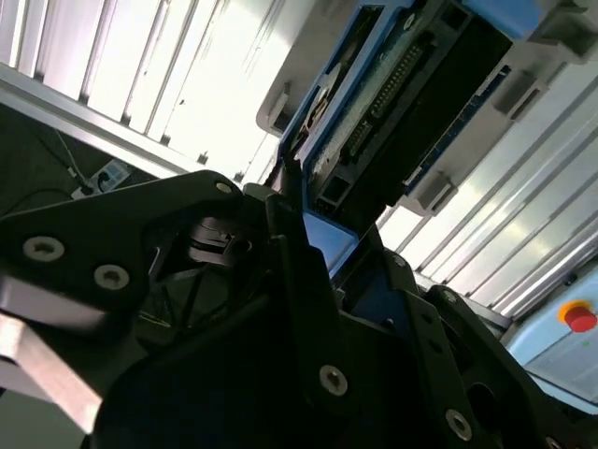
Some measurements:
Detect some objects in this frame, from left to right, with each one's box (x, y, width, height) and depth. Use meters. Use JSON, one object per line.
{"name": "white power strip", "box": [71, 159, 62, 40], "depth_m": 1.234}
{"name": "red emergency stop button", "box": [564, 306, 34, 27], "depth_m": 0.414}

